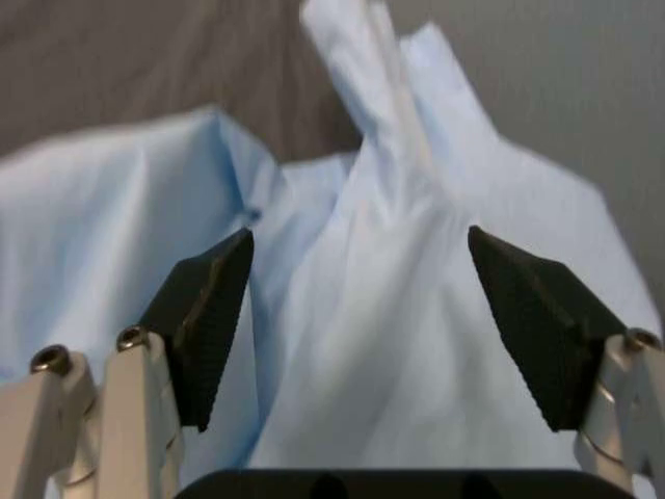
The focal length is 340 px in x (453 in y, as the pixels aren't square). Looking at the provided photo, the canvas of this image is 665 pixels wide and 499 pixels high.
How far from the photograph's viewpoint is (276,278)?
0.698ft

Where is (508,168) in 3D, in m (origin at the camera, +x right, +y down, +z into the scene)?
(0.141, -0.049, 0.264)

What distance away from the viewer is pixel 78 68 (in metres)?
0.238

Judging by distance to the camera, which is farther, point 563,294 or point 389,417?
point 389,417

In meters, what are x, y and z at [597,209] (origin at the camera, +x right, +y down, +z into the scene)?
(0.189, -0.023, 0.236)

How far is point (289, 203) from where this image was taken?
23.1 cm

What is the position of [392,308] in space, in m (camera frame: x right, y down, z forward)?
(0.039, 0.026, 0.209)

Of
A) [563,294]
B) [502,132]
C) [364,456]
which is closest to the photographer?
[563,294]

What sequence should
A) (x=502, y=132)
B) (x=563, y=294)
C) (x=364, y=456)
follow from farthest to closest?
1. (x=502, y=132)
2. (x=364, y=456)
3. (x=563, y=294)

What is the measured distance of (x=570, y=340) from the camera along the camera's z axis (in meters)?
0.083

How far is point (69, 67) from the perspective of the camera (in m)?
0.237

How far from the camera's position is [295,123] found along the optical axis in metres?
0.259

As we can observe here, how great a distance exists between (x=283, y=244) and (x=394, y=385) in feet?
0.316

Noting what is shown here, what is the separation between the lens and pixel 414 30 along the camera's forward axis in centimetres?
28.3

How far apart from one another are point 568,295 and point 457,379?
131 mm

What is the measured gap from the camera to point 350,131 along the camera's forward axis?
0.874ft

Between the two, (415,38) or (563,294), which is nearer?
(563,294)

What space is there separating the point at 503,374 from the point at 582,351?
14.9cm

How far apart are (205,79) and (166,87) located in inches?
1.10

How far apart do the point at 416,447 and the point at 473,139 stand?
0.184 meters

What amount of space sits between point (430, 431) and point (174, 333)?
0.166 metres

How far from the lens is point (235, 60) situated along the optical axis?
27.0cm

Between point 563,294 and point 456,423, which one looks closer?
point 563,294
